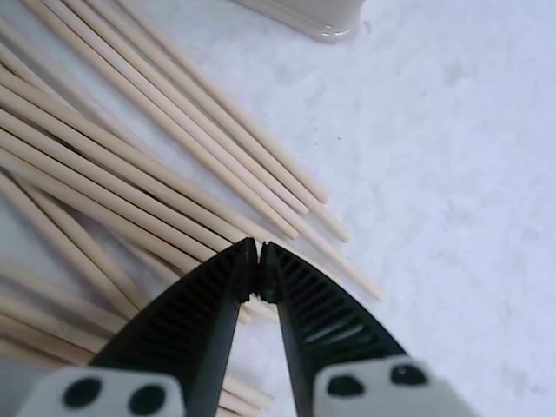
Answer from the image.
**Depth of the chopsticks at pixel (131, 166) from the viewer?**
6.1 in.

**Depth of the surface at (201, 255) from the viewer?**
6.1 in.

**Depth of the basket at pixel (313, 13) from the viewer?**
7.1 in.

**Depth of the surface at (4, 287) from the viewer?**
5.6 in.

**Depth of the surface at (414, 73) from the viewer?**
8.6 in.

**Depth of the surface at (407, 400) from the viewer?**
2.8 in.

